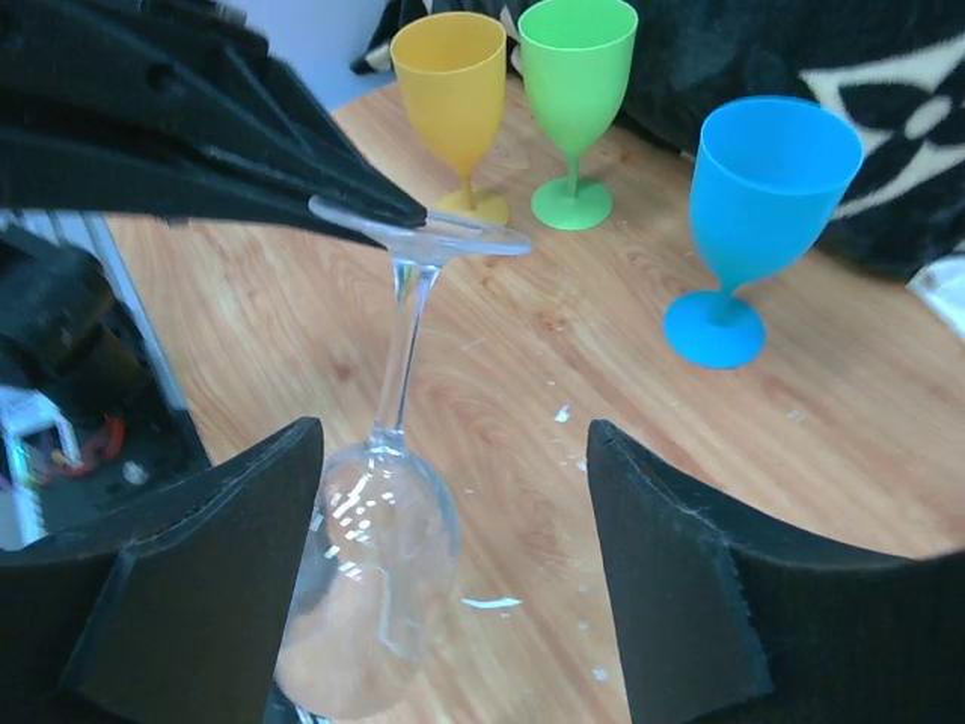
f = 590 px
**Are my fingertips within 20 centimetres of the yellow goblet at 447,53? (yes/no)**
No

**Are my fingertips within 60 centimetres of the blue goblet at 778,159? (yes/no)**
Yes

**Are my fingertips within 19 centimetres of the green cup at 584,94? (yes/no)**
No

